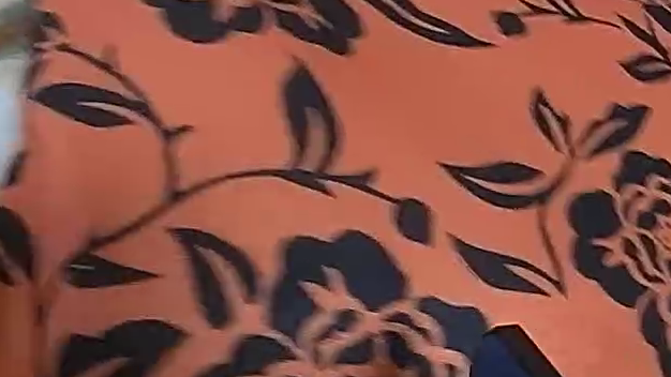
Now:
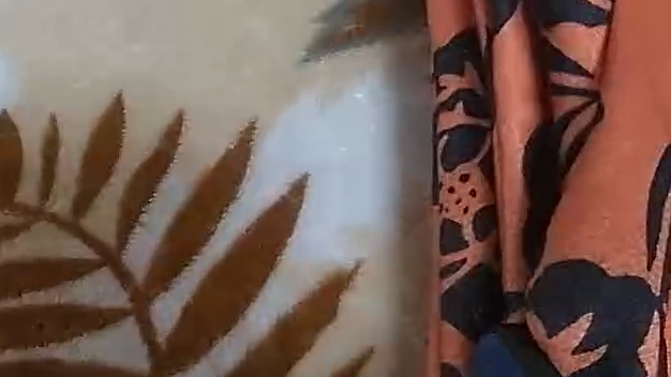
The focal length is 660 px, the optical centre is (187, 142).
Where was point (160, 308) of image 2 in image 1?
out of view
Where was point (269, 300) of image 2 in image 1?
out of view
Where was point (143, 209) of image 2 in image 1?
out of view
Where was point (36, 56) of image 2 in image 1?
out of view
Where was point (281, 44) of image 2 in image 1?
out of view
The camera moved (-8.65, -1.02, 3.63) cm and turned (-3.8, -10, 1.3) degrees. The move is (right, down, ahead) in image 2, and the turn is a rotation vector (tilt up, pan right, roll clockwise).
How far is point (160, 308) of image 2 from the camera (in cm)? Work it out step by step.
In image 1: out of view, so can't triangulate
Depth by eye ≈ 15.1 cm
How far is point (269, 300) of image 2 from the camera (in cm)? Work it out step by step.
In image 1: out of view, so can't triangulate
Depth by eye ≈ 14.7 cm
